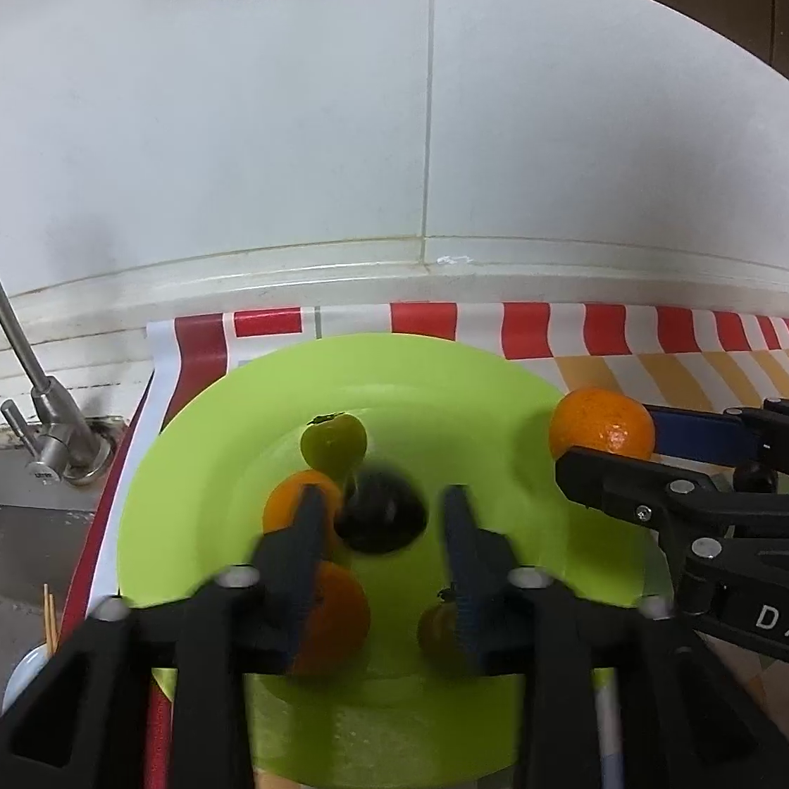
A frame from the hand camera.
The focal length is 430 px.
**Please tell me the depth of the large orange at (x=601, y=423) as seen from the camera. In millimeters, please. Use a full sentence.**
In this image, the depth of the large orange at (x=601, y=423) is roughly 131 mm.

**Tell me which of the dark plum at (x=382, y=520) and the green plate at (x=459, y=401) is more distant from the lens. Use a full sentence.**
Of the dark plum at (x=382, y=520) and the green plate at (x=459, y=401), the more distant from the viewpoint is the green plate.

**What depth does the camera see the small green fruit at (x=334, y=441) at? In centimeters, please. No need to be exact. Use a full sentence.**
The distance from the camera to the small green fruit at (x=334, y=441) is 18 cm.

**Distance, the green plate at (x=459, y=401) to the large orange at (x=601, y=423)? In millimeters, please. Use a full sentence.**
The green plate at (x=459, y=401) and the large orange at (x=601, y=423) are 93 mm apart.

